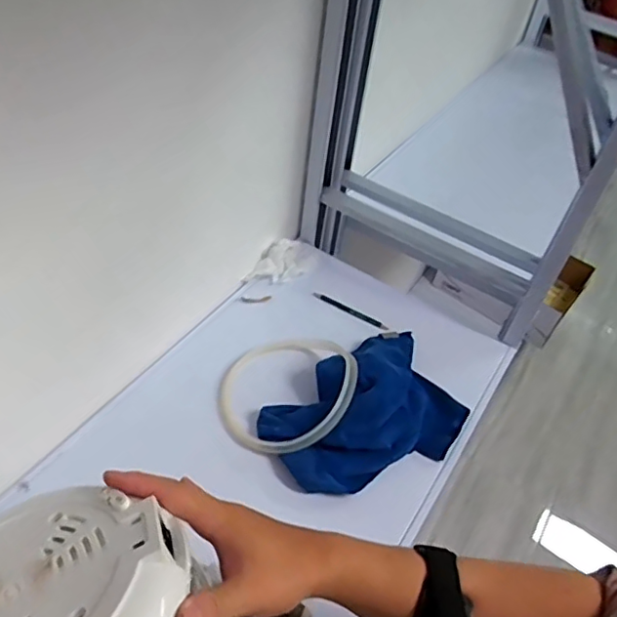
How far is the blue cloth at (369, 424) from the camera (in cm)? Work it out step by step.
Edge pixels: (267, 440), (410, 332)
Actual size ≈ 23.4 cm
Apparent size = √((410 - 267)² + (440 - 332)²) = 179 px
Focal length ≈ 580 px
Distance = focal length × actual size / apparent size = 580 × 23.4 / 179 = 75.8 cm
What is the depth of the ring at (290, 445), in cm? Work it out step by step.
Edge pixels: (218, 395), (353, 395)
Actual size ≈ 18.0 cm
Apparent size = 353 - 218 = 135 px
Distance = focal length × actual size / apparent size = 580 × 18.0 / 135 = 77.3 cm
